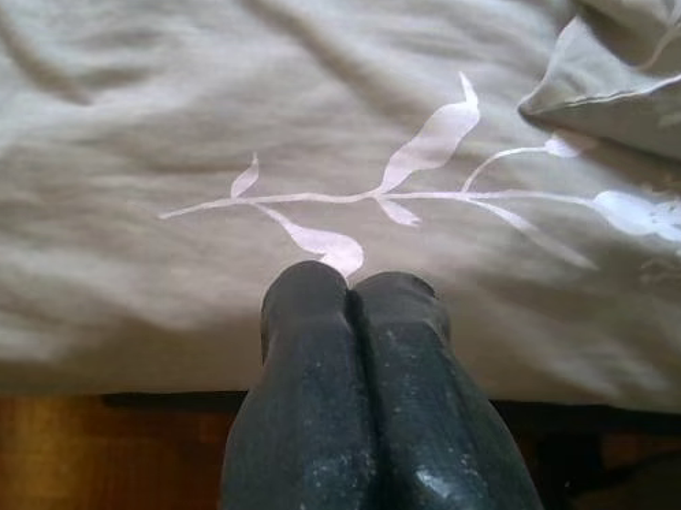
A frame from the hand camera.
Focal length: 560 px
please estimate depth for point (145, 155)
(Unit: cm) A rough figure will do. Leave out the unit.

24

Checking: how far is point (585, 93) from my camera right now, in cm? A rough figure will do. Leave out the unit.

24

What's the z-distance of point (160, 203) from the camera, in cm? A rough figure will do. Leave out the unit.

24

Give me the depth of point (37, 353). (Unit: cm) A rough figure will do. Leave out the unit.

24

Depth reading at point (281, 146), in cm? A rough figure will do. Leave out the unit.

24

